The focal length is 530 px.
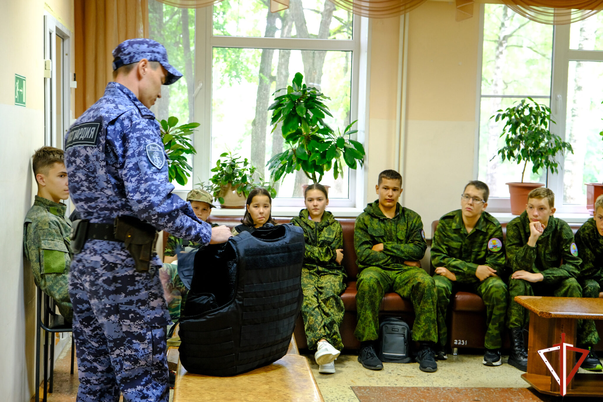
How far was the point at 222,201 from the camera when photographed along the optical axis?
4059 mm

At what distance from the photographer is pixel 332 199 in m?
4.60

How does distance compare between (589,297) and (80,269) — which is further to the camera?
(589,297)

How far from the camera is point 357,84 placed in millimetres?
4559

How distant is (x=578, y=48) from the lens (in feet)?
15.1

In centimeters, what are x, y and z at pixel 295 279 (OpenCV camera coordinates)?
(-2, 28, 186)

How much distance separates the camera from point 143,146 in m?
1.61

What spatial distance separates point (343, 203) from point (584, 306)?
2183mm

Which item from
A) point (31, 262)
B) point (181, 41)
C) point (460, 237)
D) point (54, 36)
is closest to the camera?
point (31, 262)

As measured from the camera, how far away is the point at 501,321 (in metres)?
3.30

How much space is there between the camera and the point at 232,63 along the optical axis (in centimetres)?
443

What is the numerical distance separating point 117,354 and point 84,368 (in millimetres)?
189

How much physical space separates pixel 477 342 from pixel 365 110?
6.59 feet

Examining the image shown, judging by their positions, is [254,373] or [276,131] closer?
[254,373]

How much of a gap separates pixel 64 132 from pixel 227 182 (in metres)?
1.19

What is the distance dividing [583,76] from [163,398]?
445 centimetres

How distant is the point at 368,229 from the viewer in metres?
3.67

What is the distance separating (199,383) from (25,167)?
4.62 feet

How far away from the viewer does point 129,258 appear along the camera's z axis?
1.64m

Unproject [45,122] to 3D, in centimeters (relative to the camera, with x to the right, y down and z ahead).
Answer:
(-140, -43, 291)

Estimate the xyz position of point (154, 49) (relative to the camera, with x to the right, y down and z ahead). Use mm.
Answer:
(-477, -491, 1721)

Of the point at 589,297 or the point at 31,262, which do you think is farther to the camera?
the point at 589,297

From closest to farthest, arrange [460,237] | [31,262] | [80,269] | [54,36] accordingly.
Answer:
[80,269], [31,262], [54,36], [460,237]
